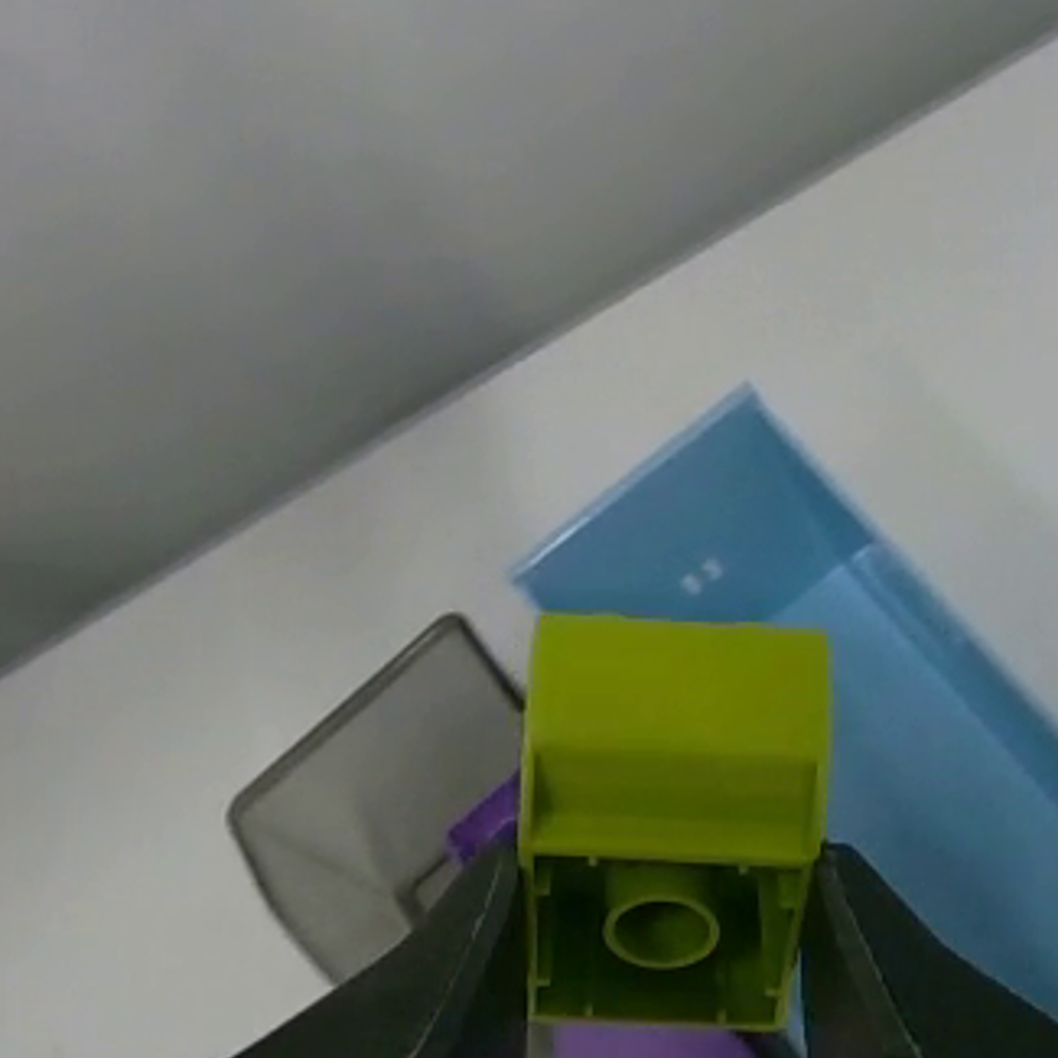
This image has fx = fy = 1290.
| the lime green lego seen at x=675, y=773_width | 3.1 centimeters. |
| farthest of the blue box seen at x=1014, y=851 and the lime green lego seen at x=675, y=773 | The blue box. |
| approx. length of the lime green lego seen at x=675, y=773 | 4.6 centimeters. |
